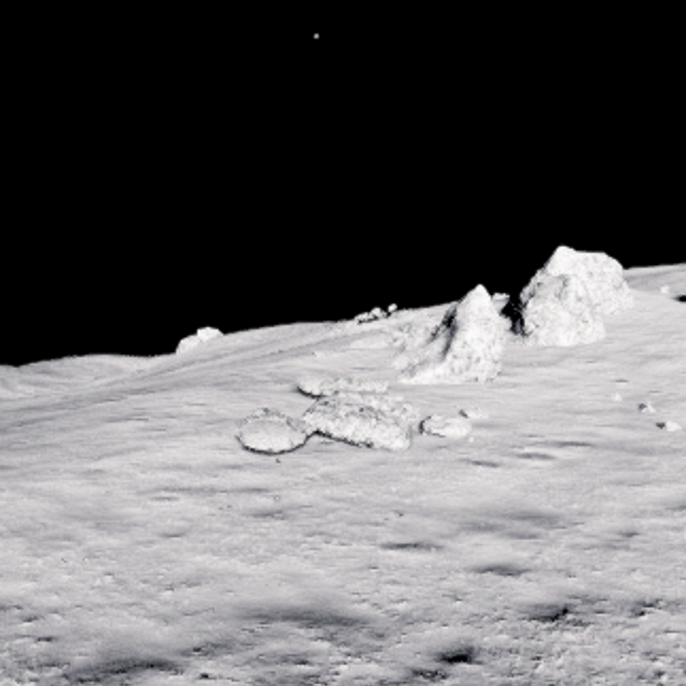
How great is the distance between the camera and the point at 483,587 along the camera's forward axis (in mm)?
7579

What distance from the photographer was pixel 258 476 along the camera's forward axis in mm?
11396

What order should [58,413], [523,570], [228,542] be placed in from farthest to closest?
[58,413]
[228,542]
[523,570]

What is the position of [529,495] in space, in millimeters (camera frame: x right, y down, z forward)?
(2832, 2257, 10589)

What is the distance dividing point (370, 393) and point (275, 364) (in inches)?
280

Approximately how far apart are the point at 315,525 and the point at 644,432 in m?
7.99

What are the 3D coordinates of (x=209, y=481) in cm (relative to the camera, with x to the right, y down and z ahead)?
(-213, 215, 1122)

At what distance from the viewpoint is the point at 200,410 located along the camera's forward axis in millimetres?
15772

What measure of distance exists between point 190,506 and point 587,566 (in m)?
5.34

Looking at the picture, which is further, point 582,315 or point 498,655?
point 582,315

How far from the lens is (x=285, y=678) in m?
5.75

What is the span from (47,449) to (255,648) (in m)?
8.92

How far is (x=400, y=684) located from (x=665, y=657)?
2397 mm

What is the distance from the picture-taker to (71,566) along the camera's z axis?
8.04m

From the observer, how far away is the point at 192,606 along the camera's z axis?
7.10m

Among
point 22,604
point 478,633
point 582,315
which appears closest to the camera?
point 478,633

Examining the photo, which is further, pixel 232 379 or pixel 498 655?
pixel 232 379

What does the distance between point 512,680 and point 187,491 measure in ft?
20.3

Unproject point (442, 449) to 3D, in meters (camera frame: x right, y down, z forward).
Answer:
(1.85, 1.90, 12.82)

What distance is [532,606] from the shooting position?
23.5ft

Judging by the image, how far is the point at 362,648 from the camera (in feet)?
20.5

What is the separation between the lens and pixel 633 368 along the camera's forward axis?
59.6 ft

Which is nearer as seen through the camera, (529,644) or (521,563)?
(529,644)
